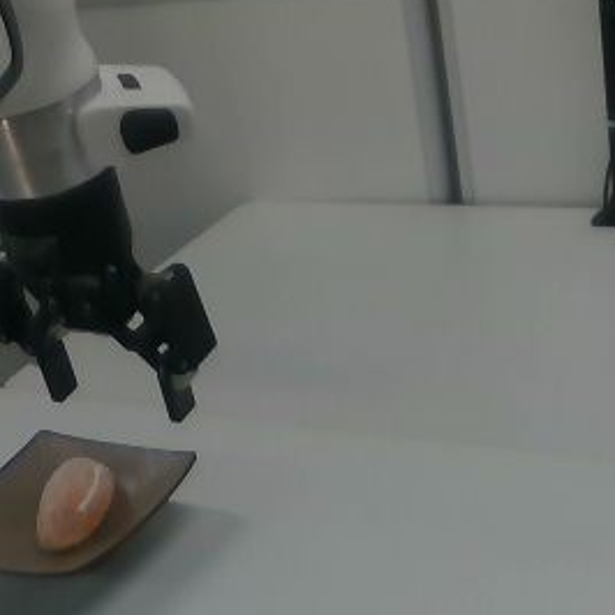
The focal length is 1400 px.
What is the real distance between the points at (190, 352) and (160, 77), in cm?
15.6
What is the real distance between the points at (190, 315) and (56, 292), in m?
0.084
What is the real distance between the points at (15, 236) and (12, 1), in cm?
13.9
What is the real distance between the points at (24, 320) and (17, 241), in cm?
11.2
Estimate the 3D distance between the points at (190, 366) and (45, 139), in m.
0.159
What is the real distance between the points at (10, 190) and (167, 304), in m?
0.108
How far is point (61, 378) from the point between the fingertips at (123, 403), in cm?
4.6
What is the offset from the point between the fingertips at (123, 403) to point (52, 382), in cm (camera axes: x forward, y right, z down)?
0.1, -4.6, -1.3
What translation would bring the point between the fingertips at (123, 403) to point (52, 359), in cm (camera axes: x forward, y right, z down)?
-0.3, -4.6, -2.8
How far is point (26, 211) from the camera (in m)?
0.779
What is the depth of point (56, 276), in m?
0.800
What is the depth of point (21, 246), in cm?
79.3
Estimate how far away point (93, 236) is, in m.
0.793
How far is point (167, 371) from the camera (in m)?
0.846
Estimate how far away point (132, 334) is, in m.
0.835
